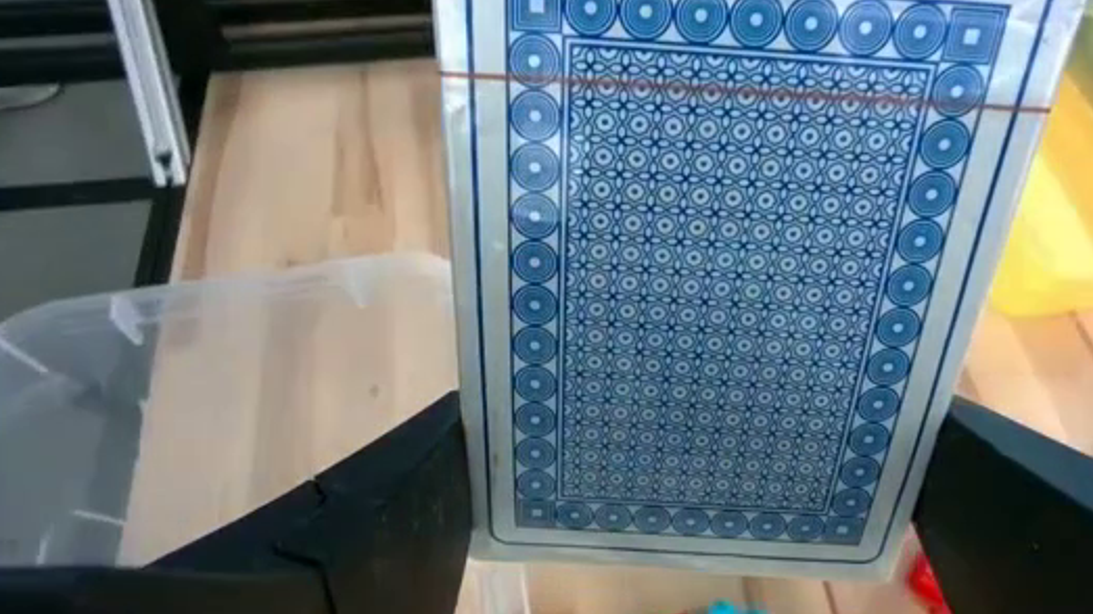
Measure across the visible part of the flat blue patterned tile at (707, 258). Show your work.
Physical span ≈ 6.3 cm
Endpoints: (454, 258), (997, 258)
Span in the image = 997 − 454 = 543 px
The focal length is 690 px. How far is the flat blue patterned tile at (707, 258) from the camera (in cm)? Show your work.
Distance = focal length × physical span ÷ span in the image = 690 × 6.3 ÷ 543 = 8.0 cm
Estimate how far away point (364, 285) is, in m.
0.272
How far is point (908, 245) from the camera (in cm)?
7.8
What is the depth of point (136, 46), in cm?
45.1
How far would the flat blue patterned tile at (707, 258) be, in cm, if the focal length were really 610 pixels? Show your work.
Distance = focal length × physical span ÷ span in the image = 610 × 6.3 ÷ 543 = 7.1 cm
